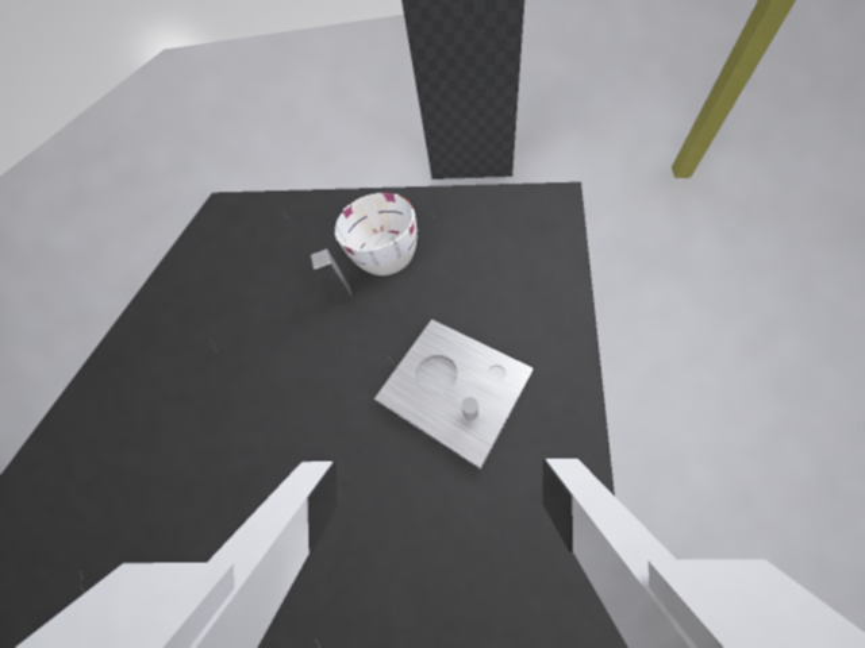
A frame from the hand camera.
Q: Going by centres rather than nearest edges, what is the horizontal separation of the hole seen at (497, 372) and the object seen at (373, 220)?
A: 24.6 centimetres
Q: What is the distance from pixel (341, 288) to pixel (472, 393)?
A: 21.6 centimetres
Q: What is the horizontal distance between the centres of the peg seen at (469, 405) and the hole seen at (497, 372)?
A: 5.1 centimetres
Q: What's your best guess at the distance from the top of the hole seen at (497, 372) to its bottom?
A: 0.4 centimetres
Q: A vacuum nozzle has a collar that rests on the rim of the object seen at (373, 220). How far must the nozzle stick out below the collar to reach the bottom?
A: 5.7 centimetres
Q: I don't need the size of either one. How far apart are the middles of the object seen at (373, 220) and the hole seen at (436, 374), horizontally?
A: 21.4 centimetres
